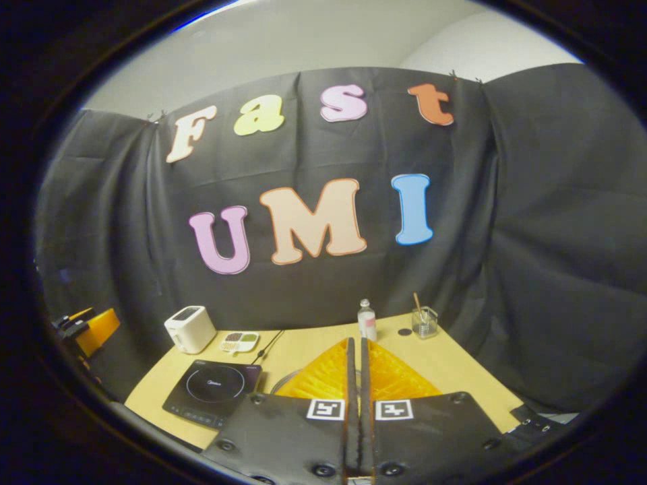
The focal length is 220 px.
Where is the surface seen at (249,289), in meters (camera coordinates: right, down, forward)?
(-0.313, 0.217, 0.849)

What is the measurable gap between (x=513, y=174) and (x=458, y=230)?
1.413ft

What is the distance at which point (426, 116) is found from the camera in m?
0.790

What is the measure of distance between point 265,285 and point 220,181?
53.1 centimetres

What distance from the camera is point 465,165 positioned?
2.650 feet

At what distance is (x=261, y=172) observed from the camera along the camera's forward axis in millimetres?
808

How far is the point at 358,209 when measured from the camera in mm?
833

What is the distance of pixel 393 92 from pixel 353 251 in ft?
2.981

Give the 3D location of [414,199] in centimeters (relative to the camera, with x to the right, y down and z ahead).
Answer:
(38.2, -21.0, 84.2)

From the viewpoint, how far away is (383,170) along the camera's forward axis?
83.0cm

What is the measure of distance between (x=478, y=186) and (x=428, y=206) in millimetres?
316

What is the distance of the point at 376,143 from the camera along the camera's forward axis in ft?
2.668

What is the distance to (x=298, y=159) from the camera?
0.802 metres

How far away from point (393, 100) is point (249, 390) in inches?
54.23

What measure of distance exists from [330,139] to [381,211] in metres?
0.403

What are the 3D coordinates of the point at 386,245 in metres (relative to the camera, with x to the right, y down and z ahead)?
(0.260, 0.014, 0.865)

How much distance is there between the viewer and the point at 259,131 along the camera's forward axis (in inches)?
31.72

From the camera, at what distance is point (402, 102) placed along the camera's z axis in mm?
787
